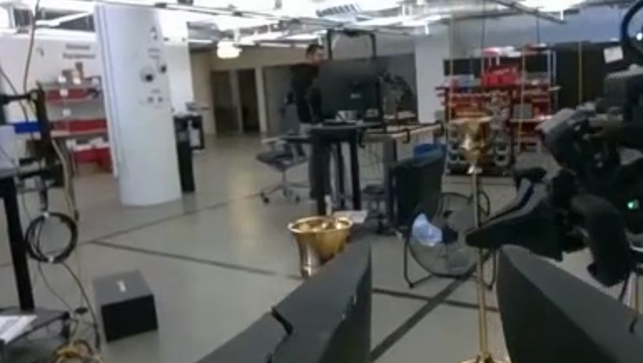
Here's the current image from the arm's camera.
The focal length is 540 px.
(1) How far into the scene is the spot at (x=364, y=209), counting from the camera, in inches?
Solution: ~174 in
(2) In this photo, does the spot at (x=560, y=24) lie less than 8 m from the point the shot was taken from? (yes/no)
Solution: yes
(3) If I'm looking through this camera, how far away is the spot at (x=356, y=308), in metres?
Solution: ~0.08 m
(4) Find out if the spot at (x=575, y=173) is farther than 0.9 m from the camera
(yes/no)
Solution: no
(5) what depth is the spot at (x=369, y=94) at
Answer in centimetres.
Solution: ~385 cm
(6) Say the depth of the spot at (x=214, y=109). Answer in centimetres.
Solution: ~611 cm
